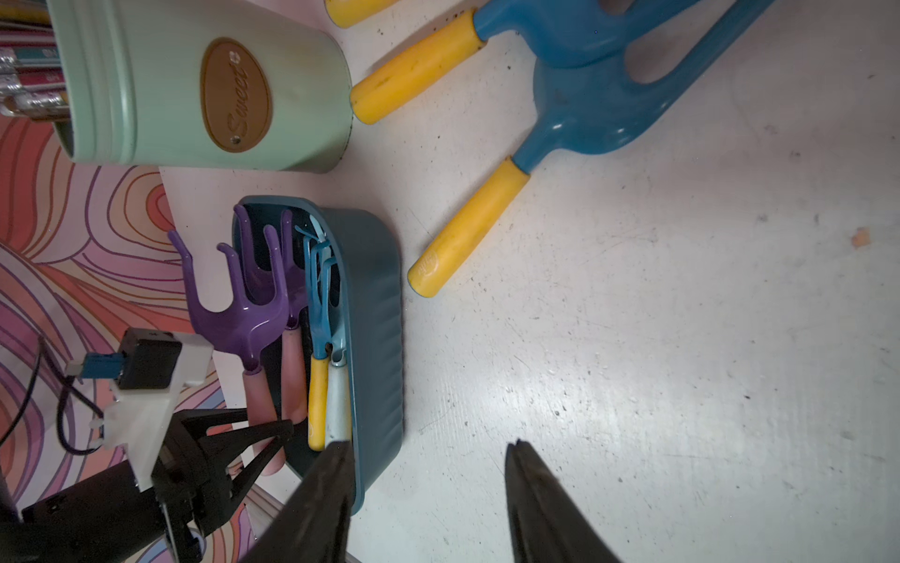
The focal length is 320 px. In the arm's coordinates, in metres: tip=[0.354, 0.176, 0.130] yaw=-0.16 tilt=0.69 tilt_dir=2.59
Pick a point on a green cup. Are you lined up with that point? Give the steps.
Green cup: at (194, 97)
Where the gripper would land if lowered vertically: (560, 336)
Offset right in the picture ≈ -0.172 m
Offset up in the picture ≈ 0.124 m
Picture right, in the arm's axes = (cos(yaw), sin(yaw)) = (cos(-0.16), sin(-0.16)) = (0.987, -0.159)
Picture up, in the arm's axes = (-sin(yaw), cos(yaw)) = (0.159, 0.987)
Move = offset right × picture right + offset up × picture up = -0.172 × (0.987, -0.159) + 0.124 × (0.159, 0.987) = (-0.150, 0.150) m
New position = tip + move = (0.354, 0.176) + (-0.150, 0.150) = (0.204, 0.326) m
Distance to move = √((-0.150)² + 0.150²) = 0.212 m
Lined up (within 0.02 m)? 0.212 ≥ 0.02, so no
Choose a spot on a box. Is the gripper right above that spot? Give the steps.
Box: at (378, 342)
Where the gripper would land if lowered vertically: (560, 336)
Offset right in the picture ≈ -0.117 m
Offset up in the picture ≈ -0.021 m
Picture right, in the arm's axes = (cos(yaw), sin(yaw)) = (cos(-0.16), sin(-0.16)) = (0.987, -0.159)
Picture up, in the arm's axes = (-sin(yaw), cos(yaw)) = (0.159, 0.987)
Move = offset right × picture right + offset up × picture up = -0.117 × (0.987, -0.159) + (-0.021) × (0.159, 0.987) = (-0.119, -0.002) m
New position = tip + move = (0.354, 0.176) + (-0.119, -0.002) = (0.235, 0.174) m
Distance to move = √((-0.119)² + (-0.002)²) = 0.119 m
Lined up (within 0.02 m)? 0.119 ≥ 0.02, so no
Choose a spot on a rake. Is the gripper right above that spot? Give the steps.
Rake: at (234, 317)
Where the gripper would land if lowered vertically: (560, 336)
Offset right in the picture ≈ -0.257 m
Offset up in the picture ≈ -0.021 m (measured parallel to the ground, though from here the point appears above the landing spot)
Picture right, in the arm's axes = (cos(yaw), sin(yaw)) = (cos(-0.16), sin(-0.16)) = (0.987, -0.159)
Picture up, in the arm's axes = (-sin(yaw), cos(yaw)) = (0.159, 0.987)
Move = offset right × picture right + offset up × picture up = -0.257 × (0.987, -0.159) + (-0.021) × (0.159, 0.987) = (-0.257, 0.020) m
New position = tip + move = (0.354, 0.176) + (-0.257, 0.020) = (0.097, 0.196) m
Distance to move = √((-0.257)² + 0.020²) = 0.258 m
Lined up (within 0.02 m)? 0.258 ≥ 0.02, so no
